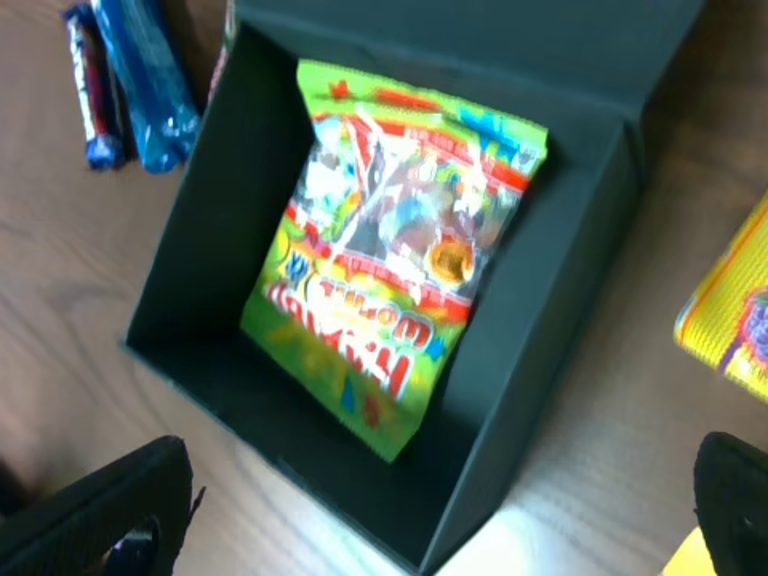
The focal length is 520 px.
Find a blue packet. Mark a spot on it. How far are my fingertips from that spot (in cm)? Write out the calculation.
Where the fingertips would meet: pixel (434, 476), depth ~ 9.5 cm
Blue packet: pixel (160, 104), depth ~ 34.5 cm
Forward = object depth - fingertip depth = 34.5 - 9.5 = 25.0 cm
Right of the fingertips ~ -18.4 cm
Down from the fingertips ~ -15.6 cm
Distance = sqrt(forward**2 + right**2 + down**2) = sqrt(25.0**2 + (-18.4)**2 + (-15.6)**2) = 34.7 cm
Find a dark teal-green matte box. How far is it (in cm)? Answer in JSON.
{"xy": [559, 64], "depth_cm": 18.4}
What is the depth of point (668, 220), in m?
0.236
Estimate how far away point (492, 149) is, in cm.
23.3
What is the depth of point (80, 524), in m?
0.067
